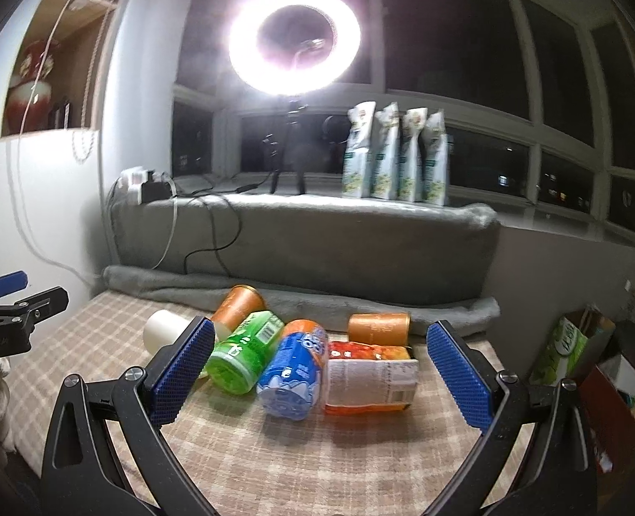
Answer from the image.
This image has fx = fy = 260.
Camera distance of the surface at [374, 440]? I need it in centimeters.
22.3 centimeters, roughly.

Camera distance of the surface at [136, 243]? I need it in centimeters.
49.5 centimeters, roughly.

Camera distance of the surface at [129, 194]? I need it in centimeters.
43.3 centimeters, roughly.

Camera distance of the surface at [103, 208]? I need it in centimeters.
48.7 centimeters, roughly.

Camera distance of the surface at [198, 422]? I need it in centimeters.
23.1 centimeters, roughly.

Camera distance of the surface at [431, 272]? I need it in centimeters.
42.2 centimeters, roughly.

